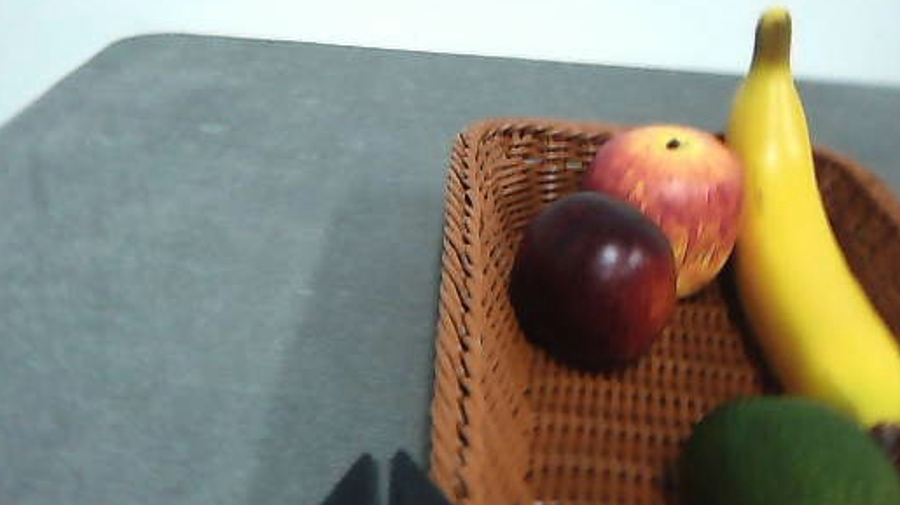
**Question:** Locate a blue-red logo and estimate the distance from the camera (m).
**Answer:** Blue-red logo not visible.

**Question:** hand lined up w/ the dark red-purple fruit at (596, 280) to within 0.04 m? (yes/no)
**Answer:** No.

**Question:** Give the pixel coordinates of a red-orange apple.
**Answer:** (670, 193)

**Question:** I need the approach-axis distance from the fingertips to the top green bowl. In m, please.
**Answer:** Not in frame.

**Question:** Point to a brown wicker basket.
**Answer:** (486, 390)

